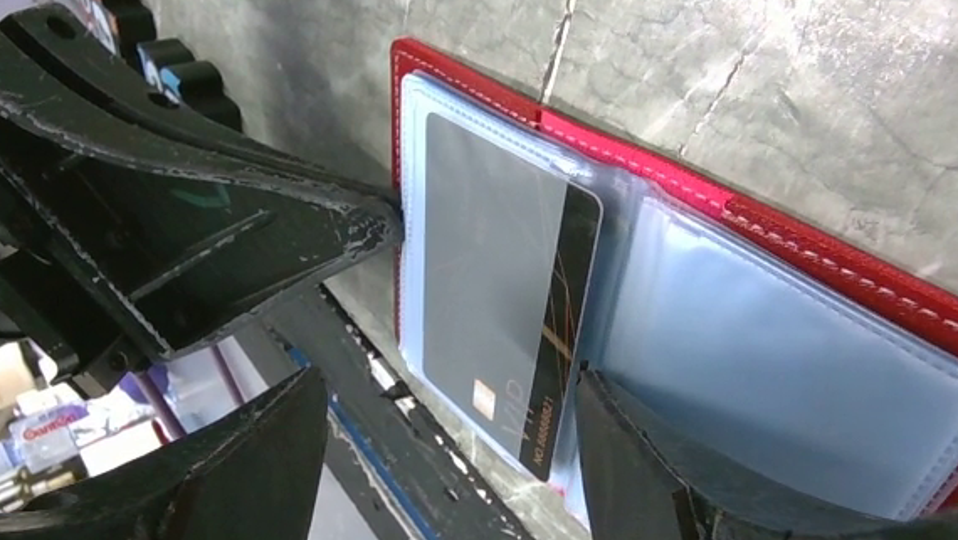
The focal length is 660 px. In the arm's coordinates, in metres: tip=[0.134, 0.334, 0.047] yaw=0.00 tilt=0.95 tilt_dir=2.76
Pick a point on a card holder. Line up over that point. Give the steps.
Card holder: at (826, 397)
Spot straight below the gripper: (525, 347)
Error right in the picture ≈ 0.065 m
Error up in the picture ≈ 0.025 m, ignoring height (the point only appears below the landing spot because of the viewpoint)
Picture right, in the arm's axes = (cos(yaw), sin(yaw)) = (cos(0.00), sin(0.00)) = (1.000, 0.000)
Picture up, in the arm's axes = (-sin(yaw), cos(yaw)) = (0.000, 1.000)
Move = error right · picture right + error up · picture up = 0.065 · (1.000, 0.000) + 0.025 · (0.000, 1.000) = (0.065, 0.025) m
Target = tip + move = (0.134, 0.334) + (0.065, 0.025) = (0.199, 0.359) m
Distance to move = √(0.065² + 0.025²) = 0.070 m
Already lined up (within 0.02 m)? 0.070 ≥ 0.02, so no
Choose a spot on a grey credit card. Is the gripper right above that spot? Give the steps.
Grey credit card: at (513, 229)
Spot straight below the gripper: (525, 347)
Error right in the picture ≈ -0.007 m
Error up in the picture ≈ 0.028 m
Picture right, in the arm's axes = (cos(yaw), sin(yaw)) = (cos(0.00), sin(0.00)) = (1.000, 0.000)
Picture up, in the arm's axes = (-sin(yaw), cos(yaw)) = (0.000, 1.000)
Move = error right · picture right + error up · picture up = -0.007 · (1.000, 0.000) + 0.028 · (0.000, 1.000) = (-0.007, 0.028) m
Target = tip + move = (0.134, 0.334) + (-0.007, 0.028) = (0.127, 0.362) m
Distance to move = √((-0.007)² + 0.028²) = 0.029 m
Lined up (within 0.02 m)? 0.029 ≥ 0.02, so no
